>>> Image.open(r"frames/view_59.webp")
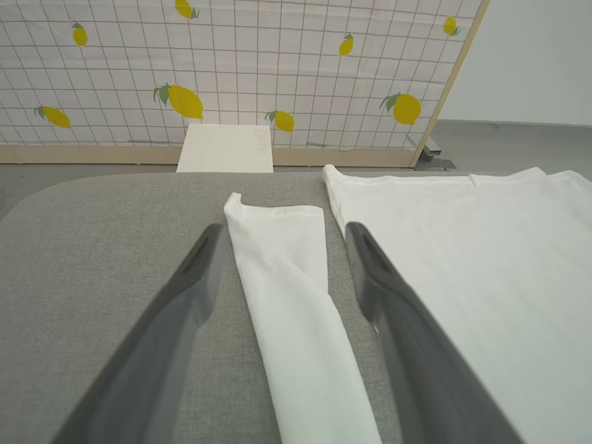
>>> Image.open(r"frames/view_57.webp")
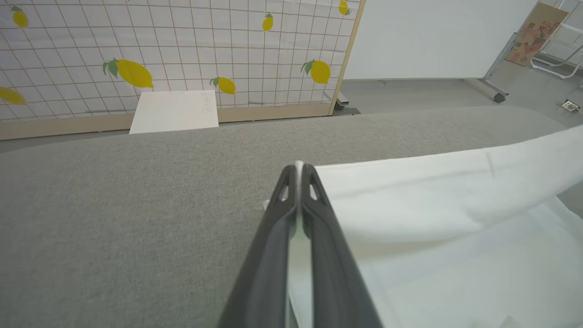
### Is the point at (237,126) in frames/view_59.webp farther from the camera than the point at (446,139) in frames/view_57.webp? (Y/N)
Y

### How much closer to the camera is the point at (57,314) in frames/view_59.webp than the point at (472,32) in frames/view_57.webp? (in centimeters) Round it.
87

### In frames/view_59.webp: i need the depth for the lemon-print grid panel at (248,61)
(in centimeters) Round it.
70

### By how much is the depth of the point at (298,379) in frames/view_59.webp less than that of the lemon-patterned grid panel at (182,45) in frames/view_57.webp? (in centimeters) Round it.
42

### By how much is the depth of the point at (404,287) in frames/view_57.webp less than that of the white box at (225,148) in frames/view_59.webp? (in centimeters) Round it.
57

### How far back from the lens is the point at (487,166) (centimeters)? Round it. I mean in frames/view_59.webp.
106

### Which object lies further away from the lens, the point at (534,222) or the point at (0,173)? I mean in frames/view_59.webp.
point at (0,173)

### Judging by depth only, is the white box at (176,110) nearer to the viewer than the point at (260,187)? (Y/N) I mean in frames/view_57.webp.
N

